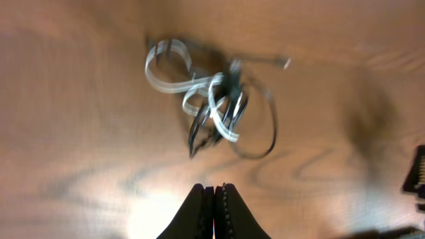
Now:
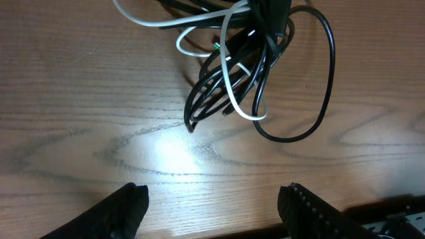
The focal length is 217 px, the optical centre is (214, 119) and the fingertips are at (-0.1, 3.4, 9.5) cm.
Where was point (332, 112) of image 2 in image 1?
[287, 152]
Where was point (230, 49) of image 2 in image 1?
[214, 99]
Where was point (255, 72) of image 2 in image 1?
[227, 110]
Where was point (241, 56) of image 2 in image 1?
[219, 102]
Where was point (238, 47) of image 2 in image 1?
[218, 99]
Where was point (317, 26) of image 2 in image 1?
[263, 99]
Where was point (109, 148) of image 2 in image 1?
[129, 179]
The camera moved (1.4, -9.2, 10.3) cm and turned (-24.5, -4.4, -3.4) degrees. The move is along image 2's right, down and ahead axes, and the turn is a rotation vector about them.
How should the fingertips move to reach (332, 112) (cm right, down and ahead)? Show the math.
Same point in image 1: (287, 152)
Lens distortion: small
Without the rotation = (287, 152) rotated by (24.5, 4.4, 3.4) degrees = (309, 62)
Disparity in y = 62 - 112 = -50 px
Pixels from centre = 62 - 119 = -57 px
Depth = (focal length * move down - pixels from centre * move ahead) / disparity = (217 * (-9.2) - (-57) * 10.3) / (-50) = (-1996.4 - (-587.1)) / (-50) = -1409.3 / (-50) = 28.2 cm
Right of the camera ≈ 15.5 cm
Down from the camera ≈ -1.0 cm
From the fingertips = (right, down, depth) - fingertips = (15.5, -1.0, 28.2) - (-0.1, 3.4, 9.5) = (15.6, -4.4, 18.7) cm
Would the fingertips close on that exact spot? no
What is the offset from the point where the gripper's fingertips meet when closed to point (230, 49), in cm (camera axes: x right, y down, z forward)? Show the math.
Same point in image 1: (214, 99)
Lens distortion: small
Without the rotation = (214, 99) rotated by (24.5, 4.4, 3.4) degrees = (237, -5)
Disparity in y = -5 - 49 = -54 px
Pixels from centre = -5 - 119 = -124 px
Depth = (focal length * move down - pixels from centre * move ahead) / disparity = (217 * (-9.2) - (-124) * 10.3) / (-54) = (-1996.4 - (-1277.2)) / (-54) = -719.2 / (-54) = 13.3 cm
Right of the camera = (x - centre x) * depth / focal length = (230 - 214) * 13.3 / 217 = 1.0 cm
Down from the camera = (y - centre y) * depth / focal length = (49 - 119) * 13.3 / 217 = -4.3 cm
From the fingertips = (right, down, depth) - fingertips = (1.0, -4.3, 13.3) - (-0.1, 3.4, 9.5) = (1.1, -7.7, 3.8) cm
Would the fingertips close on that exact spot? no
